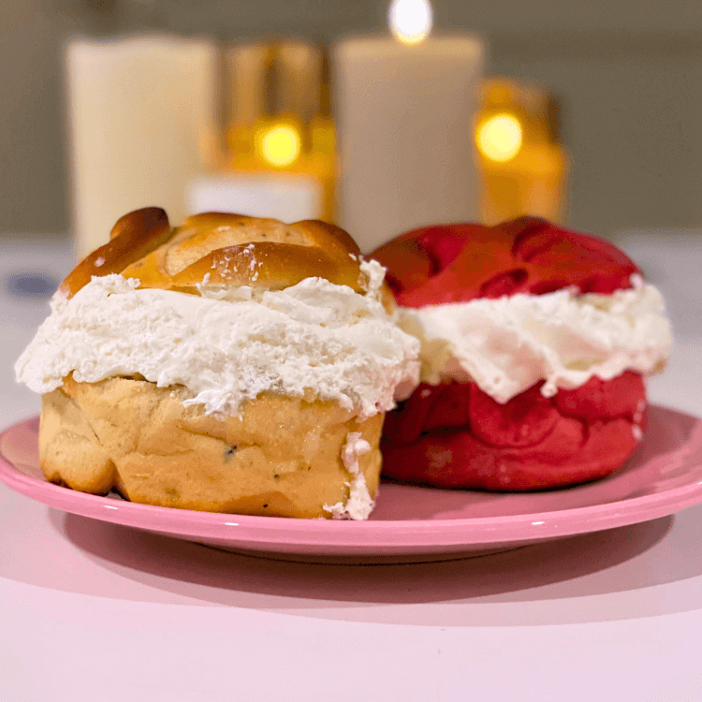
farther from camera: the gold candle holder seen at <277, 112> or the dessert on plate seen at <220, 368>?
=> The gold candle holder, by depth.
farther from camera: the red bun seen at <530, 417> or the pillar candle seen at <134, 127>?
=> The pillar candle, by depth.
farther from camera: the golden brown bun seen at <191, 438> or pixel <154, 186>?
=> Pixel <154, 186>, by depth.
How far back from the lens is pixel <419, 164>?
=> It's roughly 24.0 in from the lens.
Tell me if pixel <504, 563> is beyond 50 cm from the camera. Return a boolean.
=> false
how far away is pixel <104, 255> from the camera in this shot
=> Around 14.6 in.
